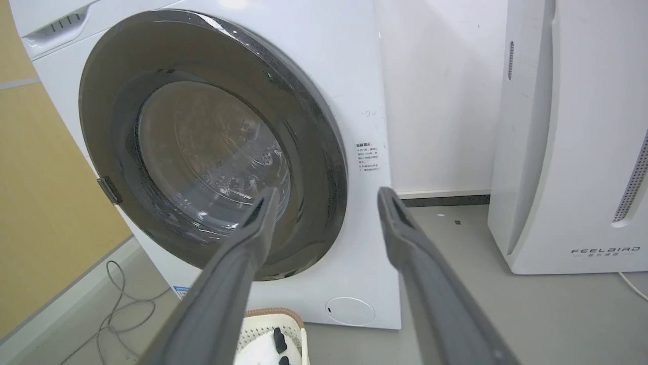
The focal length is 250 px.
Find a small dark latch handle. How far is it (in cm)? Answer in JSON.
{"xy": [108, 190], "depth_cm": 47.5}
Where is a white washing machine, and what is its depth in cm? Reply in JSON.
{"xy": [354, 91], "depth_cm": 32.9}
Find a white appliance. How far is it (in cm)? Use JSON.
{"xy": [572, 152], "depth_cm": 44.7}
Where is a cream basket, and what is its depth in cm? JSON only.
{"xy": [269, 324], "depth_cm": 55.0}
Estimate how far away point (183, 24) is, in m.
0.299
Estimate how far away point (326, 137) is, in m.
0.328
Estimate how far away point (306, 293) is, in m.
0.568
